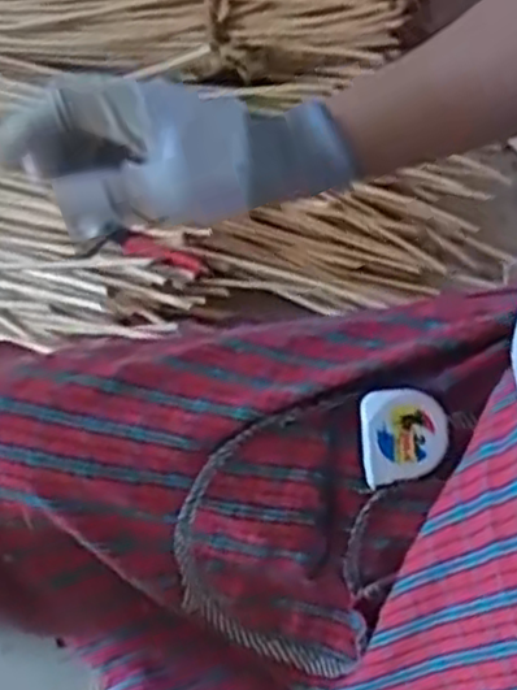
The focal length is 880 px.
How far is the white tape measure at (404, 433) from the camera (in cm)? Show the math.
Edges: (402, 388), (402, 482)
Actual size ≈ 5.5 cm
Size in the image = 482 - 388 = 94 px
Depth = focal length × actual size / size in the image = 880 × 5.5 / 94 = 51.5 cm
